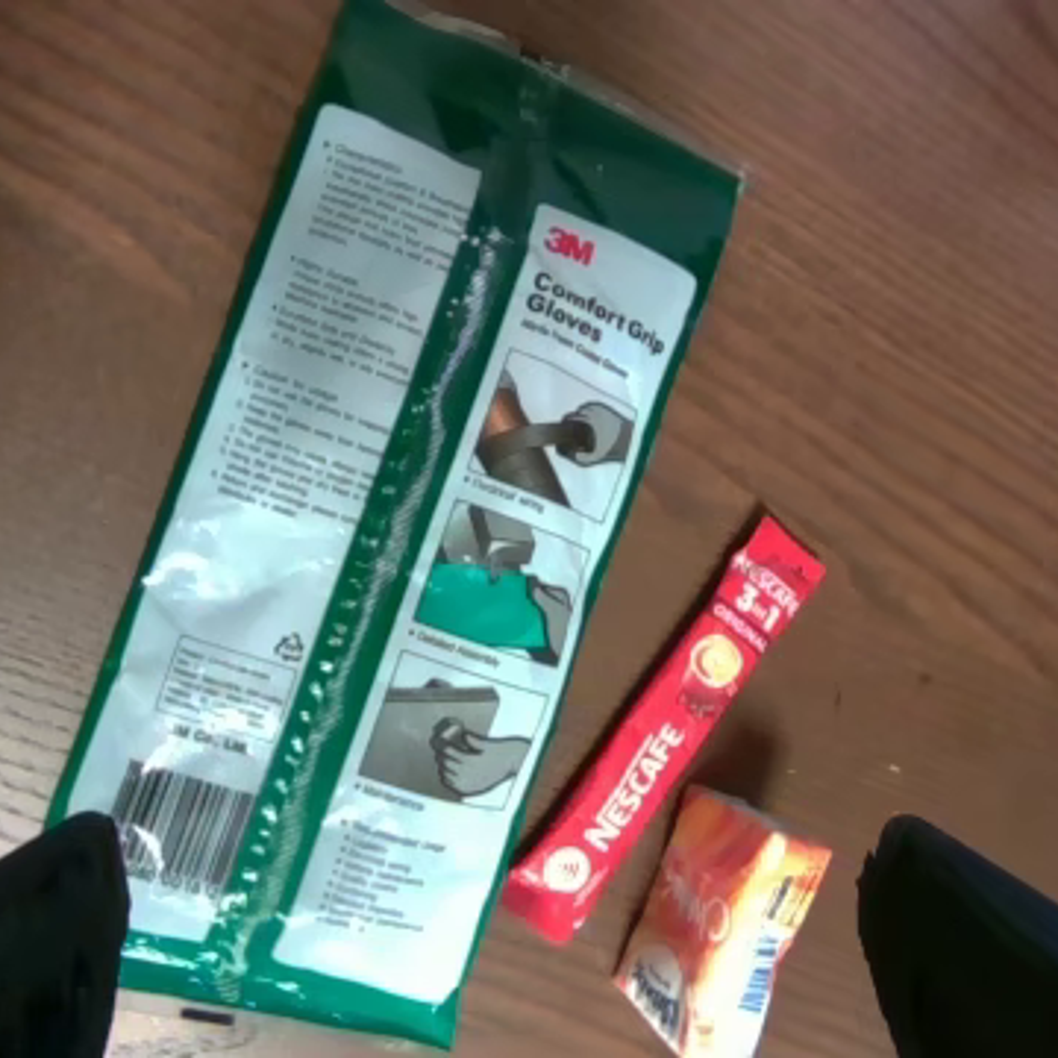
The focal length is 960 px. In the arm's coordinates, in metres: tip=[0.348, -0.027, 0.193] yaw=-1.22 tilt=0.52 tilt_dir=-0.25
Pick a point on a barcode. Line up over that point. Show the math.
Barcode: at (180, 818)
Spot straight below the gripper: (282, 626)
Gap right in the image: about -0.028 m
Gap up in the image: about -0.054 m
Image right, in the arm's axes = (cos(yaw), sin(yaw)) = (cos(-1.22), sin(-1.22)) = (0.344, -0.939)
Image up, in the arm's axes = (-sin(yaw), cos(yaw)) = (0.939, 0.344)
Move = gap right * image right + gap up * image up = -0.028 * (0.344, -0.939) + (-0.054) * (0.939, 0.344) = (-0.060, 0.008) m
New position = tip + move = (0.348, -0.027) + (-0.060, 0.008) = (0.288, -0.019) m
Distance to move = sqrt((-0.060)^2 + 0.008^2) = 0.061 m
Already lined up (within 0.02 m)? 0.061 >= 0.02, so no
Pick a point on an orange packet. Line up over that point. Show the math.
Orange packet: at (736, 883)
Spot straight below the gripper: (282, 626)
Gap right in the image: about 0.128 m
Gap up in the image: about -0.077 m
Image right, in the arm's axes = (cos(yaw), sin(yaw)) = (cos(-1.22), sin(-1.22)) = (0.344, -0.939)
Image up, in the arm's axes = (-sin(yaw), cos(yaw)) = (0.939, 0.344)
Move = gap right * image right + gap up * image up = 0.128 * (0.344, -0.939) + (-0.077) * (0.939, 0.344) = (-0.028, -0.147) m
New position = tip + move = (0.348, -0.027) + (-0.028, -0.147) = (0.320, -0.174) m
Distance to move = sqrt((-0.028)^2 + (-0.147)^2) = 0.150 m
Already lined up (within 0.02 m)? 0.150 >= 0.02, so no
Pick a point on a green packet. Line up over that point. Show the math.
Green packet: at (489, 245)
Spot straight below the gripper: (282, 626)
Gap right in the image: about 0.059 m
Gap up in the image: about 0.112 m
Image right, in the arm's axes = (cos(yaw), sin(yaw)) = (cos(-1.22), sin(-1.22)) = (0.344, -0.939)
Image up, in the arm's axes = (-sin(yaw), cos(yaw)) = (0.939, 0.344)
Move = gap right * image right + gap up * image up = 0.059 * (0.344, -0.939) + 0.112 * (0.939, 0.344) = (0.125, -0.017) m
New position = tip + move = (0.348, -0.027) + (0.125, -0.017) = (0.473, -0.044) m
Distance to move = sqrt(0.125^2 + (-0.017)^2) = 0.126 m
Already lined up (within 0.02 m)? 0.126 >= 0.02, so no
